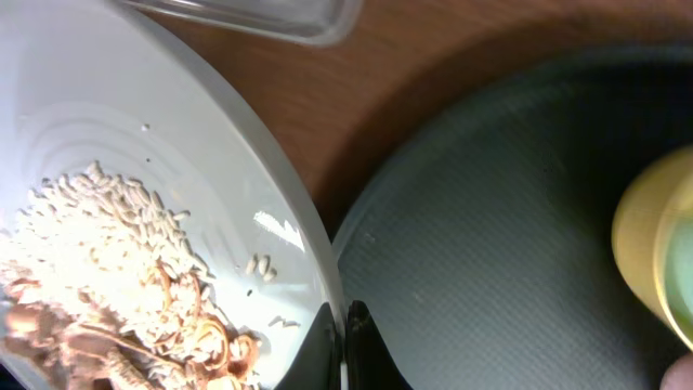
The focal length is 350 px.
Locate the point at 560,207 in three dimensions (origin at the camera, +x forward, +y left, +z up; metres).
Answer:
(0.208, -0.127, -0.007)

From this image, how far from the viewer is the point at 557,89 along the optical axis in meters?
0.199

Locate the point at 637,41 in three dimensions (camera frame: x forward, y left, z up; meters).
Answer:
(0.200, -0.167, 0.089)

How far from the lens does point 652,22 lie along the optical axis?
0.654ft

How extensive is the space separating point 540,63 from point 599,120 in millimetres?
49

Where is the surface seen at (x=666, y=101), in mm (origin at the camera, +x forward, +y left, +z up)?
(199, -182, 54)

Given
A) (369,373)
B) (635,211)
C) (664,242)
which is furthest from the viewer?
(635,211)

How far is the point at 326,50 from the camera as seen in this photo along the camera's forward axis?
0.680ft

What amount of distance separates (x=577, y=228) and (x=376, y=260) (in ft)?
0.400

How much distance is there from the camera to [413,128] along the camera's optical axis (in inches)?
8.27

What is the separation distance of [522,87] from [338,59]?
0.106 m

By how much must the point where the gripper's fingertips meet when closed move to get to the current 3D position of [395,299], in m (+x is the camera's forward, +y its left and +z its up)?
(0.119, -0.030, -0.029)

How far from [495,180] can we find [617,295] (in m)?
0.103

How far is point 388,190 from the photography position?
0.206 m

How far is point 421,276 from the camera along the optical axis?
21.3 centimetres

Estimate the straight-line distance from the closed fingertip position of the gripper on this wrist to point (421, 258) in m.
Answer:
0.126

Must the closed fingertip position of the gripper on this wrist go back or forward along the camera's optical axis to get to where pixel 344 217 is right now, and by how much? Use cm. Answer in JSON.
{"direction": "forward", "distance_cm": 12.1}

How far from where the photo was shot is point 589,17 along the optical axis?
0.657 feet

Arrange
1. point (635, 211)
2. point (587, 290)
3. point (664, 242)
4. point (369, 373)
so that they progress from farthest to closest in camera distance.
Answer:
point (587, 290) > point (635, 211) > point (664, 242) > point (369, 373)

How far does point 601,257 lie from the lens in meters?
0.209

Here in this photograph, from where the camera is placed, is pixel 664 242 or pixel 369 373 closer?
pixel 369 373

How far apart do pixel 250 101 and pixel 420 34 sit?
0.108m

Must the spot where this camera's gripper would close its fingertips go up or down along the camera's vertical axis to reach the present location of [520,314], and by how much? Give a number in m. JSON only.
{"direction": "down", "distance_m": 0.038}

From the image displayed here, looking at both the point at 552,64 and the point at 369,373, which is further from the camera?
the point at 552,64

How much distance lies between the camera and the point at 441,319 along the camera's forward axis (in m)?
0.213

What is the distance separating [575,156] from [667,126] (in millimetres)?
54
